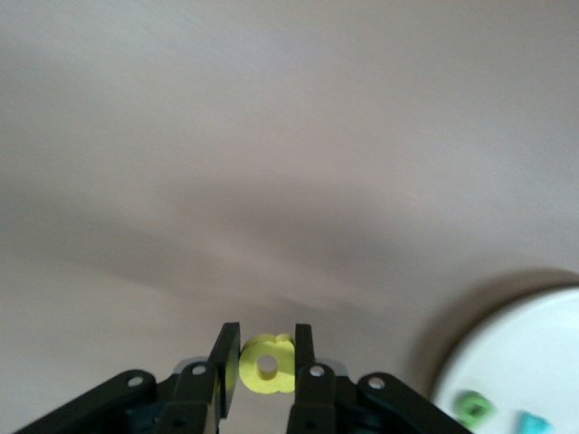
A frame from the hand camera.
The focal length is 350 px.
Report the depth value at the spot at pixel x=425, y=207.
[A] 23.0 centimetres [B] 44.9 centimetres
[A] 23.0 centimetres
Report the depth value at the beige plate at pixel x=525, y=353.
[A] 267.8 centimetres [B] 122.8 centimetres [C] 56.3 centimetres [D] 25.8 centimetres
[D] 25.8 centimetres
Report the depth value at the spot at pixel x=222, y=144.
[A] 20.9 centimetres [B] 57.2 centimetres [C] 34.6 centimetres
[A] 20.9 centimetres
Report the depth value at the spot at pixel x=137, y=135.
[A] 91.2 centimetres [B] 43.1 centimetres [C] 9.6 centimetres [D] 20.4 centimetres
[D] 20.4 centimetres
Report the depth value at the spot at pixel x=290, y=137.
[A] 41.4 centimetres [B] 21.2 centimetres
[B] 21.2 centimetres
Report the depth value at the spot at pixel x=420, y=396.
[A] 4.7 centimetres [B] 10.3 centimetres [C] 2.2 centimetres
[B] 10.3 centimetres
